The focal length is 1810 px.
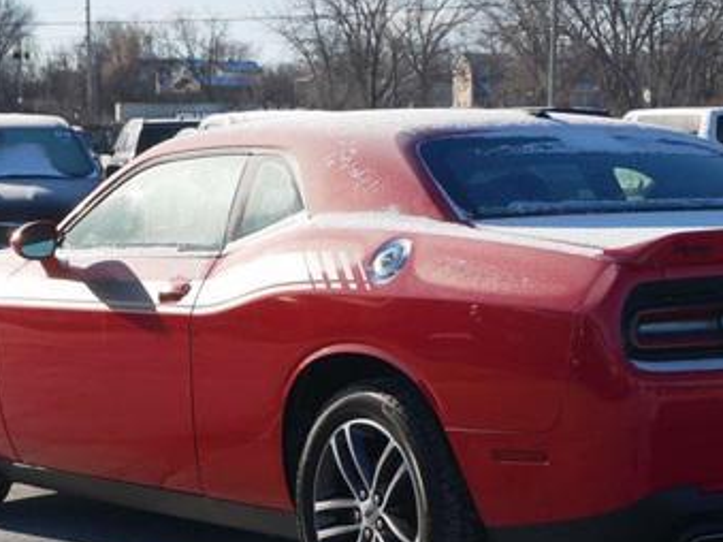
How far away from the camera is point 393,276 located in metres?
4.97

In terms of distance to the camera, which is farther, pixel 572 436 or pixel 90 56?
pixel 90 56

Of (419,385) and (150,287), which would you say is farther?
(150,287)

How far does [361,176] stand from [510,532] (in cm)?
132

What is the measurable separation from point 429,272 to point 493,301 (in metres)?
0.30

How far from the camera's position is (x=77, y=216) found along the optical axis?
6.69 m

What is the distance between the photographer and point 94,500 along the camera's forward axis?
690 centimetres

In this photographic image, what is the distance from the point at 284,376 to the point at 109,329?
0.95m

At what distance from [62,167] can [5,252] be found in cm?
981

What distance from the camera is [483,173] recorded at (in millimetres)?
5443

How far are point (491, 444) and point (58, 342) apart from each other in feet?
7.13

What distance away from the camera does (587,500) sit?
14.6ft

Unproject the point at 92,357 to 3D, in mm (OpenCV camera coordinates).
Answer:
(-902, 292, 6138)

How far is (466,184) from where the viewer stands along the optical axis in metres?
5.36

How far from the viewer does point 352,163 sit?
5.53 meters

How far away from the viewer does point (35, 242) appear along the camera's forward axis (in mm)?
6486

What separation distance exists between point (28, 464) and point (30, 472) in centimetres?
3

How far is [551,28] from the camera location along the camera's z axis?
3094 inches

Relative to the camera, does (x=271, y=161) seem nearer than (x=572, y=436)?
No

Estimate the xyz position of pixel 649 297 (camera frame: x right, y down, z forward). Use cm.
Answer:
(71, 7, 445)

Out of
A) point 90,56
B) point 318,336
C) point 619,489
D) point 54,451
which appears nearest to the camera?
point 619,489

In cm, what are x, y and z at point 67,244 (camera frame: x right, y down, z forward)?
(-106, -9, 665)

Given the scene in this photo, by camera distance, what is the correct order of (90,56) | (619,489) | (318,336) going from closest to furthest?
1. (619,489)
2. (318,336)
3. (90,56)
